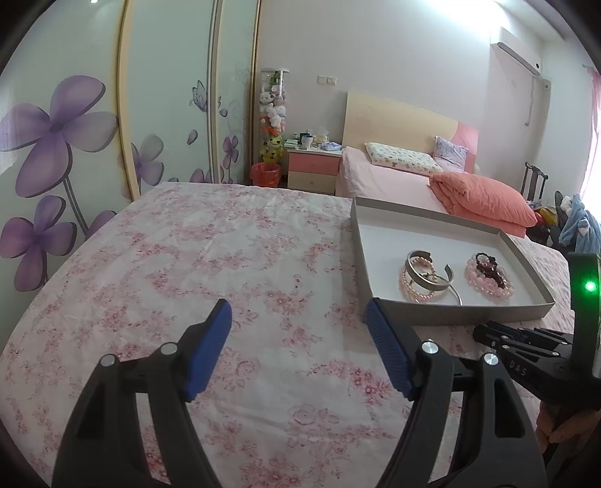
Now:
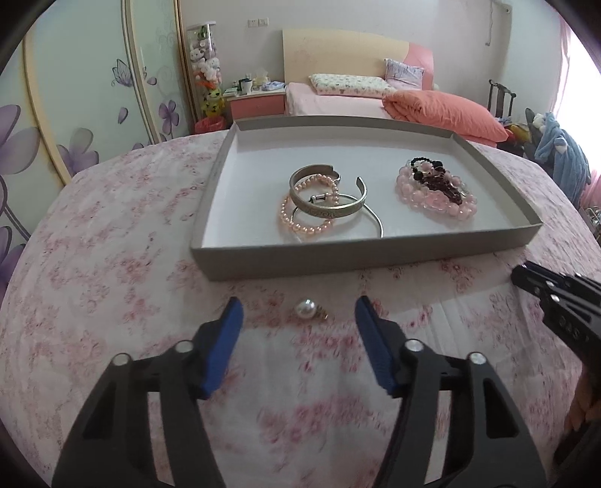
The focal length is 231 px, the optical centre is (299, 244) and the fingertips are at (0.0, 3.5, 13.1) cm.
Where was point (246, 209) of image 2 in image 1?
[377, 274]
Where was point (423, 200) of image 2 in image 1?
[482, 284]
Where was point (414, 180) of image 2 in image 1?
[476, 269]
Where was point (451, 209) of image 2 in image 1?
[498, 291]
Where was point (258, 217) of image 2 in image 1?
[387, 281]
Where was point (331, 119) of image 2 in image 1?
[419, 211]
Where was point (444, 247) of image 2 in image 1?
[493, 315]
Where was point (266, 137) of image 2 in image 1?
[376, 217]
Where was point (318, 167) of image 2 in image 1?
[422, 253]
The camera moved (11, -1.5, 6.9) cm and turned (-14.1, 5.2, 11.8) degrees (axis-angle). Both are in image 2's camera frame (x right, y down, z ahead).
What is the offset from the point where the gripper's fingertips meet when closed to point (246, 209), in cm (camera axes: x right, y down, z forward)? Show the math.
Same point in image 1: (377, 274)
Lens distortion: small
Corrected for the turn = (377, 274) rotated by (14.1, -5.2, -11.8) degrees = (353, 203)
Parallax in x = 353 − 246 = 107 px
Pixels from centre = 353 − 299 = 54 px
Depth = (focal length × move right − pixels from centre × move ahead) / parallax = (231 × 11 − 54 × 6.9) / 107 = (2541 − 372.6) / 107 = 2168.4 / 107 = 20.3 cm
Right of the camera ≈ -4.8 cm
Down from the camera ≈ -3.2 cm
From the fingertips = (right, down, depth) − fingertips = (-4.8, -3.2, 20.3) − (0.0, 3.5, 13.1) = (-4.8, -6.7, 7.2) cm
Between the fingers? no
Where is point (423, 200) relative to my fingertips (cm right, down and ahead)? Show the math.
Same point in image 1: (482, 284)
Lens distortion: too large to triangulate
Depth ≈ 19.1 cm
Right of the camera ≈ 11.5 cm
Down from the camera ≈ -4.1 cm
From the fingertips = (right, down, depth) − fingertips = (11.5, -4.1, 19.1) − (0.0, 3.5, 13.1) = (11.5, -7.6, 6.0) cm
Between the fingers? no
